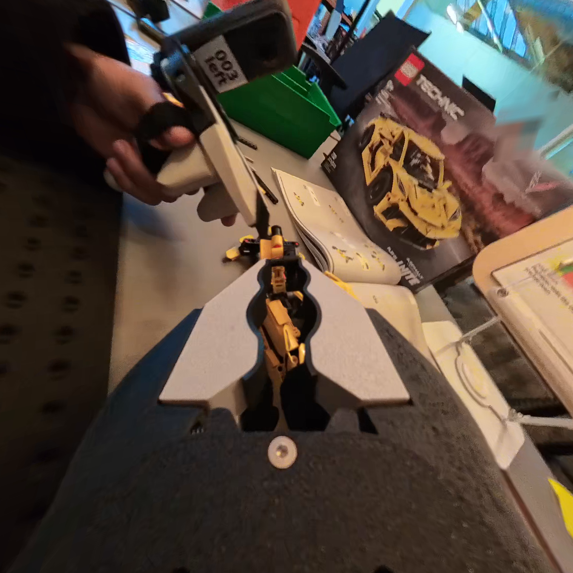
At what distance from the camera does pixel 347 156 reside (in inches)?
21.80

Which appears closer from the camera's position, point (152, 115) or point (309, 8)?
point (152, 115)

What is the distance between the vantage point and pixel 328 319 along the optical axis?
0.090m

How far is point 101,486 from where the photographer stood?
4.8cm

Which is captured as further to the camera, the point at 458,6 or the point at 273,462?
the point at 458,6

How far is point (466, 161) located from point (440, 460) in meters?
0.504

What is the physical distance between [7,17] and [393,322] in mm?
451

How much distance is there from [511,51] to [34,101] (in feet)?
17.941

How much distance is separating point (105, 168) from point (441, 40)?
5916 mm

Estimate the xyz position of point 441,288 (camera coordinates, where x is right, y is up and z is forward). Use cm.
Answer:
(146.1, -2.1, 226.1)

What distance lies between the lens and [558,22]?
2.930 metres

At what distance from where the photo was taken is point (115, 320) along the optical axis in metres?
0.182

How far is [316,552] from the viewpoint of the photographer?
3.8cm

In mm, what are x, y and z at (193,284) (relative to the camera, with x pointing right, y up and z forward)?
(-91, 2, 236)

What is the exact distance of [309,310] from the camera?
0.103m

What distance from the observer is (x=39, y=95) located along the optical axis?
17.0cm

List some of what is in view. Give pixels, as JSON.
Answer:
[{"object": "manual", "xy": [334, 229]}]

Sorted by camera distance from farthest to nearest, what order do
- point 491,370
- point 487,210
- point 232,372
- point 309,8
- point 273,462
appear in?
point 491,370 → point 309,8 → point 487,210 → point 232,372 → point 273,462
